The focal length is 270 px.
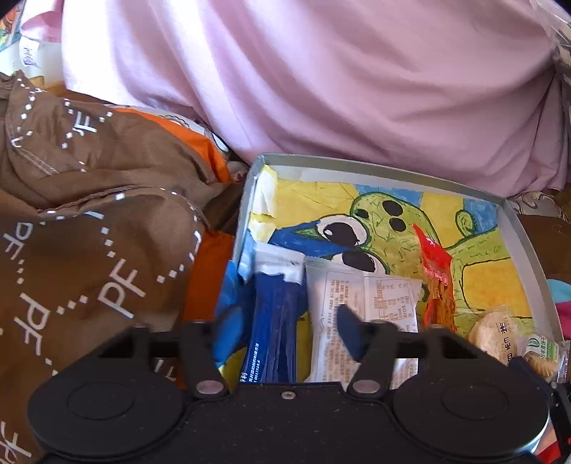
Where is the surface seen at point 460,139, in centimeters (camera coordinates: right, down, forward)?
(23.5, -14.6, 28.9)

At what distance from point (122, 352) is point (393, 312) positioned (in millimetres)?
169

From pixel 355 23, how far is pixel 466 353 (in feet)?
1.065

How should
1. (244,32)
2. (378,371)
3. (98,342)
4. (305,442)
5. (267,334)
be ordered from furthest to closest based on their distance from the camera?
(244,32)
(267,334)
(98,342)
(378,371)
(305,442)

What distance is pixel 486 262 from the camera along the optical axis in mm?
256

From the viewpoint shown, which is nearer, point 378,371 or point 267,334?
point 378,371

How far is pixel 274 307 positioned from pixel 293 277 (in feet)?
0.116

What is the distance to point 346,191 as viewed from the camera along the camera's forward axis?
0.942 ft

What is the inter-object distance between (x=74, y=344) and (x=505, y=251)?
44.4cm

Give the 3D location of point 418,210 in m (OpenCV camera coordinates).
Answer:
(0.151, -0.042, 0.284)

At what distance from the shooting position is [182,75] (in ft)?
0.762

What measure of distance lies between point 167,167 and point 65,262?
10.3 cm

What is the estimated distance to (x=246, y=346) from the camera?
0.541 feet

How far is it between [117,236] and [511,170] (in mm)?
513

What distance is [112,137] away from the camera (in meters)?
0.170

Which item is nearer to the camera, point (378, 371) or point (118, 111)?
point (378, 371)

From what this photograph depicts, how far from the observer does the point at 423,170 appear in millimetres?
305

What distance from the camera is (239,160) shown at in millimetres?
303

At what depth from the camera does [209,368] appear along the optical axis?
6.9 centimetres

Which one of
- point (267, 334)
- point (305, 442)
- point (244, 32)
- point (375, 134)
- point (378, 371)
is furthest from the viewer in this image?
point (375, 134)

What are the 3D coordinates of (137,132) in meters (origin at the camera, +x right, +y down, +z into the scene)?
(-0.124, -0.093, 0.179)

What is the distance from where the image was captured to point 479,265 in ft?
0.828

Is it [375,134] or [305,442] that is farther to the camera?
[375,134]
